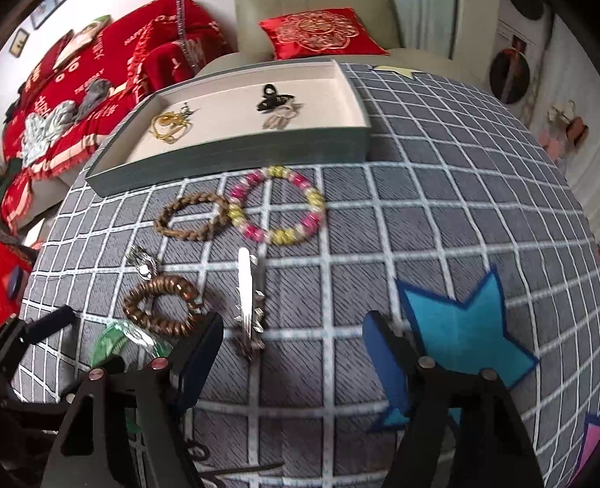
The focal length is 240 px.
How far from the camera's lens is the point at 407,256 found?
14.0 cm

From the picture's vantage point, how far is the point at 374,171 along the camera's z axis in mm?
179

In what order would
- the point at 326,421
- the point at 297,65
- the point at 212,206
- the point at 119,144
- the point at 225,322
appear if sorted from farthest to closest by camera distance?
the point at 297,65 → the point at 119,144 → the point at 212,206 → the point at 225,322 → the point at 326,421

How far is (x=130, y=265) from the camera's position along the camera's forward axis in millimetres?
152

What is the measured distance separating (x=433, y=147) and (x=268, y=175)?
16.3cm

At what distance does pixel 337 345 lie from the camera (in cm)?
11.7

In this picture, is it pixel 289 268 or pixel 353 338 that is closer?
pixel 353 338

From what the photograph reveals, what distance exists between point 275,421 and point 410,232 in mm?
141

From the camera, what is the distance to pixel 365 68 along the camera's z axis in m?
0.321

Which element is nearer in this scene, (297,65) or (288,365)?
(288,365)

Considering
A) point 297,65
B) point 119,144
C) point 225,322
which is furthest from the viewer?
point 297,65

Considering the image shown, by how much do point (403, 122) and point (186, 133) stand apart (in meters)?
0.245

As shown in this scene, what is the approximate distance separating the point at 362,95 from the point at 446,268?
24.0 centimetres

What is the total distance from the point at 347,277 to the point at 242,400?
0.092 meters

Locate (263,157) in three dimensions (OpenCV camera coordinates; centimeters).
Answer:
(-2.8, -6.9, 18.1)

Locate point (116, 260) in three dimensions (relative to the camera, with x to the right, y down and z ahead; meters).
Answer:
(-0.154, 0.012, 0.156)

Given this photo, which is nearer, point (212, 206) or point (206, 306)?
point (206, 306)

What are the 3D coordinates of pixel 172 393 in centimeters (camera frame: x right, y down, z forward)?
(-4.2, 4.9, 5.9)

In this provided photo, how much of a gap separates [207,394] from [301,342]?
6.2 cm

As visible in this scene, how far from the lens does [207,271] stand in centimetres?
14.5

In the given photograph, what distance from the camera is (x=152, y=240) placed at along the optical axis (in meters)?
0.163

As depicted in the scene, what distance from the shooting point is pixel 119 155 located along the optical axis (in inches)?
8.94

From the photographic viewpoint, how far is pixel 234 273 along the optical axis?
0.143 metres
